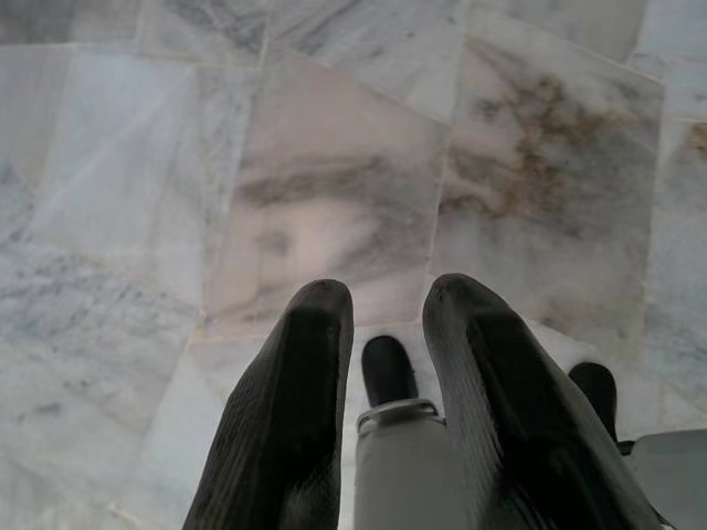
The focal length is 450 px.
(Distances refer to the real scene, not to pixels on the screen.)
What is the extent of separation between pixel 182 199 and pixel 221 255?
0.372 ft

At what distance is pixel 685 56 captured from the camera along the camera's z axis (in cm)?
71.4

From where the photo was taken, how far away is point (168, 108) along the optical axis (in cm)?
73.5

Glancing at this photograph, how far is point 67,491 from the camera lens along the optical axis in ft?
2.244

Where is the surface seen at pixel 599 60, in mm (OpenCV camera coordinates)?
(386, -336, 717)

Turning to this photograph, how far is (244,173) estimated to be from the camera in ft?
2.349

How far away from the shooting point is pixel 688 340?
2.180ft

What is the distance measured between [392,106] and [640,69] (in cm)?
40.1

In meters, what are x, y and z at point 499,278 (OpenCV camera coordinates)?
(0.214, 0.016, 0.682)

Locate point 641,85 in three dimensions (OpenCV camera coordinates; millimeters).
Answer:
(450, -292, 710)

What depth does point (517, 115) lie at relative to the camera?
70.9 cm

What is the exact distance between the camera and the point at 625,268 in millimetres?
679

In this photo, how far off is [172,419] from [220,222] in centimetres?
31.1

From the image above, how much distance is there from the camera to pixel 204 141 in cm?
72.5

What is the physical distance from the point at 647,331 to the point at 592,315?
8.4cm

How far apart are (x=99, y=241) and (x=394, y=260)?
47.3 cm

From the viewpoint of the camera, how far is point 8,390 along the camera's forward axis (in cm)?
70.1

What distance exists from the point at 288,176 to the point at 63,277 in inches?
15.61
